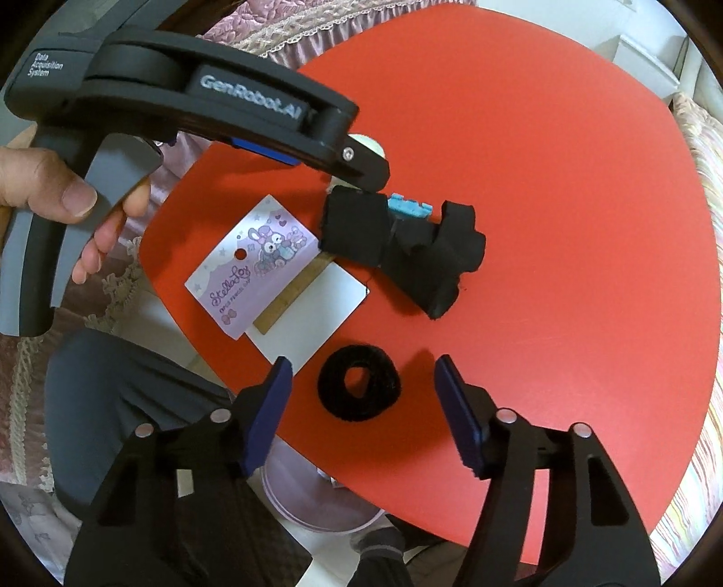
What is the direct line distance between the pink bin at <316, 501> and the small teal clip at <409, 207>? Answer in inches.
Around 20.7 inches.
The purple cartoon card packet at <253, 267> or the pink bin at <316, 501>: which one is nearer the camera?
Going with the purple cartoon card packet.
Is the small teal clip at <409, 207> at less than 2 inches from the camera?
No
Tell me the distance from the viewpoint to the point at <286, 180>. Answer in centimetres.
Roughly 18.0 centimetres.
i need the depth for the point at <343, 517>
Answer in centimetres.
I'd estimate 35.4 centimetres.
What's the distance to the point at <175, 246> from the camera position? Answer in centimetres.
Somewhere near 18.1 centimetres.
